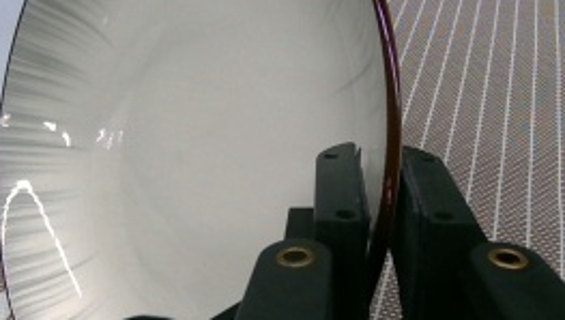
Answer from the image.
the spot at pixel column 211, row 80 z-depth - 0.161 metres
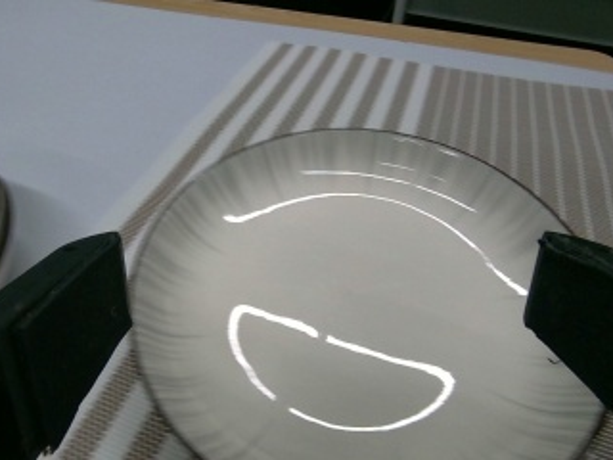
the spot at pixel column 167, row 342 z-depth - 0.163 metres
